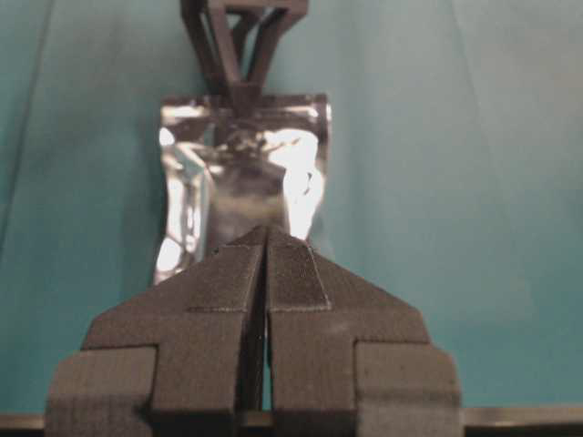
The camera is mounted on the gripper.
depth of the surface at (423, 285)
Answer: Approx. 36.0 centimeters
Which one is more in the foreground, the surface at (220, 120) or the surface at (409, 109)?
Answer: The surface at (220, 120)
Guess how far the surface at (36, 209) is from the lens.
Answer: Approx. 36.6 centimeters
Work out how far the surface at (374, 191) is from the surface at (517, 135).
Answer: Approx. 12.0 centimeters
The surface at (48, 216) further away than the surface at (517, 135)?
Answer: No
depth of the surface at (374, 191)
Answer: Approx. 39.2 centimeters
